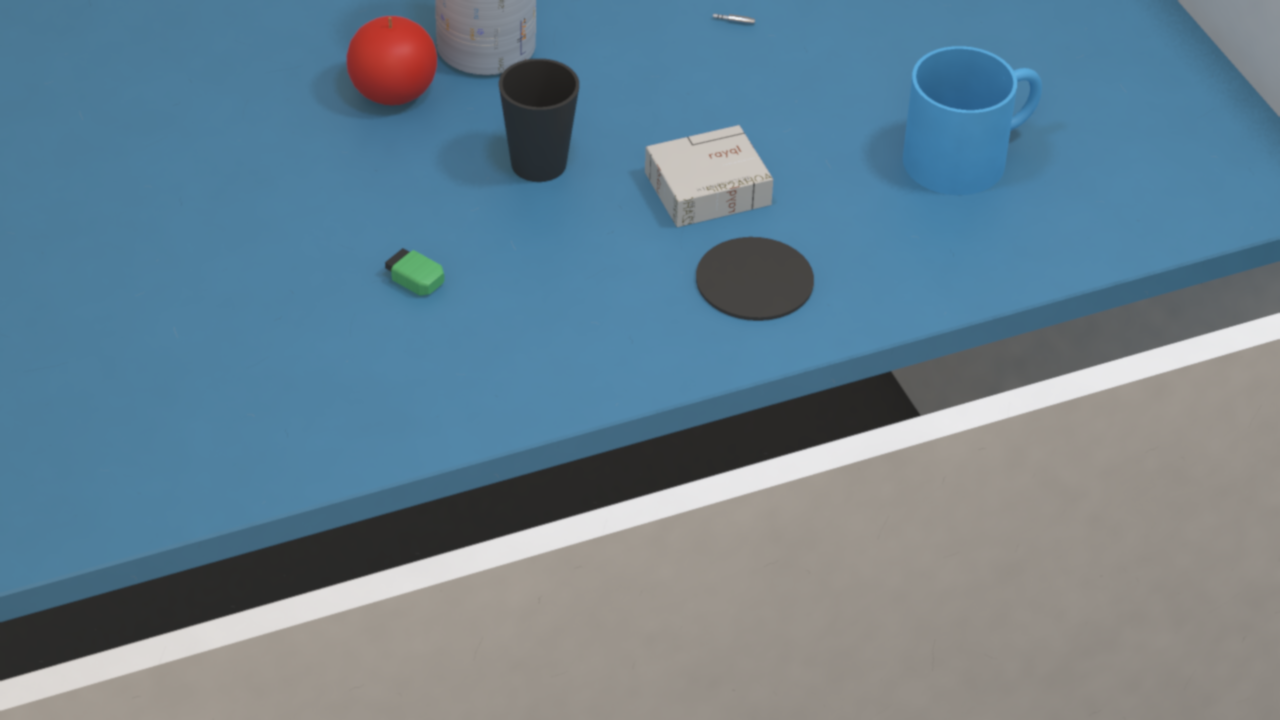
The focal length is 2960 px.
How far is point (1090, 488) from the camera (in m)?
1.882
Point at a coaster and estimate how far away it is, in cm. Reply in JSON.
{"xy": [754, 278], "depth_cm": 233.6}
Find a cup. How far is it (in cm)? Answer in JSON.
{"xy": [539, 116], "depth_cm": 235.7}
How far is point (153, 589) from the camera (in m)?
3.200
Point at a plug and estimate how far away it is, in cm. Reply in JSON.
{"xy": [415, 271], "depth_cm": 231.4}
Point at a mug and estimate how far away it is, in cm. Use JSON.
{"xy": [963, 118], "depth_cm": 236.3}
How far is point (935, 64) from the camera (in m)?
2.421
